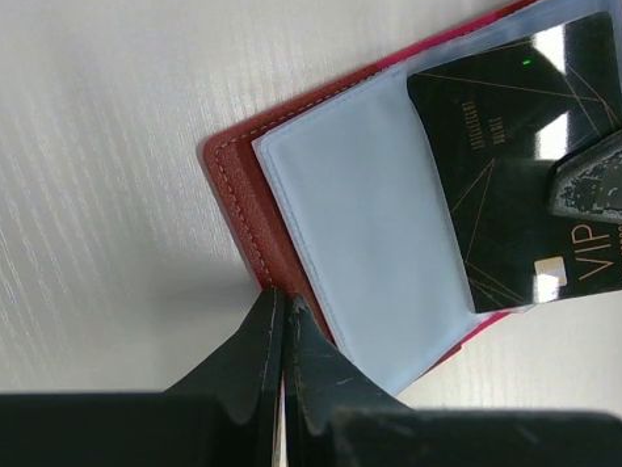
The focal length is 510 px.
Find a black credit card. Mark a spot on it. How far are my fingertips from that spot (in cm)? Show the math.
Where the fingertips would meet: at (281, 307), depth ≈ 14.9 cm
Black credit card: at (505, 109), depth ≈ 15.0 cm
Forward = object depth − fingertip depth = 15.0 − 14.9 = 0.1 cm
Right of the fingertips ≈ 6.6 cm
Down from the fingertips ≈ -5.8 cm
Straight-line distance = √(forward² + right² + down²) = √(0.1² + 6.6² + (-5.8)²) = 8.8 cm
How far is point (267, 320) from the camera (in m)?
0.117
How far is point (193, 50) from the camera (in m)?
0.129
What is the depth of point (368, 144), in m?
0.148
